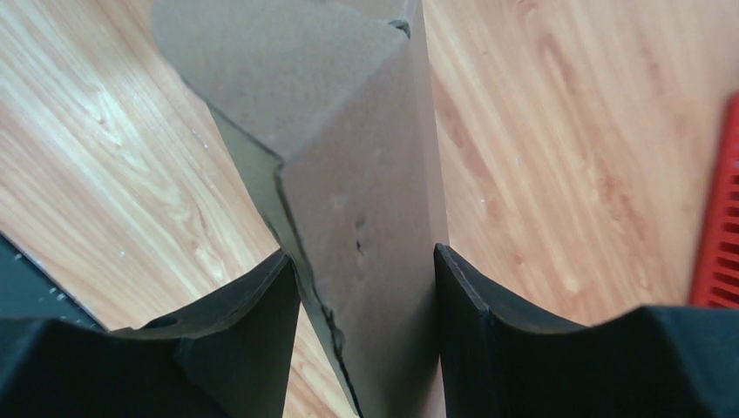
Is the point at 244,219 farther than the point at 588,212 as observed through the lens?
No

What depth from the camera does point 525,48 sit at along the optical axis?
0.891 feet

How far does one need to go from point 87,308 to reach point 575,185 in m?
0.364

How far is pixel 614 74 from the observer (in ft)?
0.973

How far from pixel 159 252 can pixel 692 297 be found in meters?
0.477

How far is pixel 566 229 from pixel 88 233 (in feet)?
1.144

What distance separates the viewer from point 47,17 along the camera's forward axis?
0.638ft

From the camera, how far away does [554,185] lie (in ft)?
0.994

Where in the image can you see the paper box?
(349, 131)

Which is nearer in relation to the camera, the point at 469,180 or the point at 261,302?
the point at 261,302

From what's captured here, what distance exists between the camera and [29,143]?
0.203m

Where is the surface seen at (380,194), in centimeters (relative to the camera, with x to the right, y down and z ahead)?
(0.4, -0.3, 9.6)

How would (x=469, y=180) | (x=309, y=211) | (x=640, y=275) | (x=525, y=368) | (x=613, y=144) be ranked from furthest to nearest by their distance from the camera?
(x=640, y=275), (x=613, y=144), (x=469, y=180), (x=309, y=211), (x=525, y=368)

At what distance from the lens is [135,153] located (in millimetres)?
218

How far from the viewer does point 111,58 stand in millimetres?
205

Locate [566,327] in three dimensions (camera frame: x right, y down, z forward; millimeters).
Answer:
(35, 21, 65)

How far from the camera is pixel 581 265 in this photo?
328mm

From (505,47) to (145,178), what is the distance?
255 millimetres
